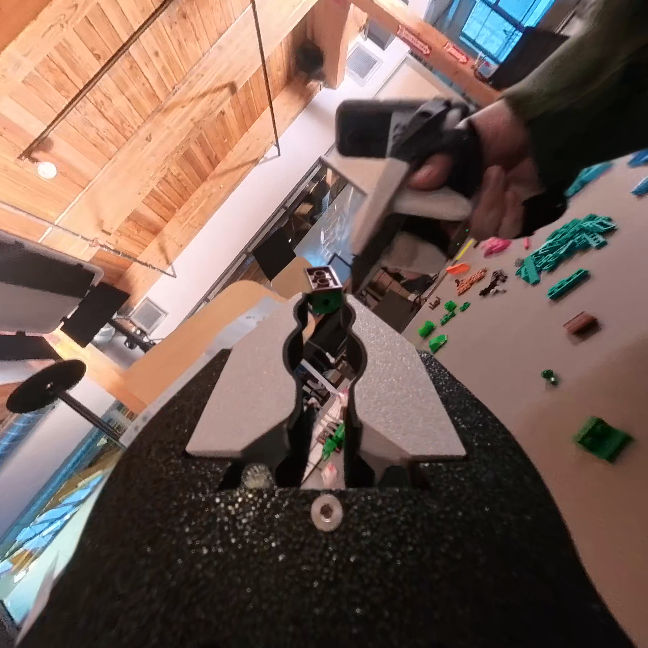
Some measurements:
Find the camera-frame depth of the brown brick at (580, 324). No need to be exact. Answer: 187 mm
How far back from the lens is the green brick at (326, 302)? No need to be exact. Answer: 143 mm
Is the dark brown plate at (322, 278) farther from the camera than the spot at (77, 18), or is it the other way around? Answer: the spot at (77, 18)
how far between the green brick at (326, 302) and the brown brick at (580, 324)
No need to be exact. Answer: 182 mm
